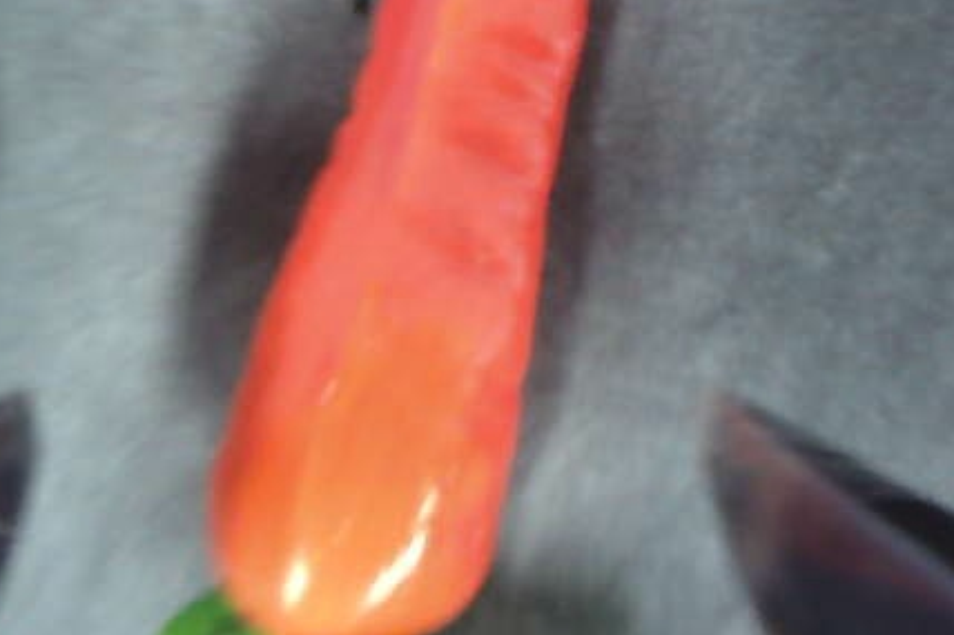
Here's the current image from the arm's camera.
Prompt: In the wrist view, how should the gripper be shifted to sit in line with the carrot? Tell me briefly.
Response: Correction is 0.1 centimeters to the left and 0.2 centimeters down.

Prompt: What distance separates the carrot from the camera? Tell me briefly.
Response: It's 13.1 centimeters away.

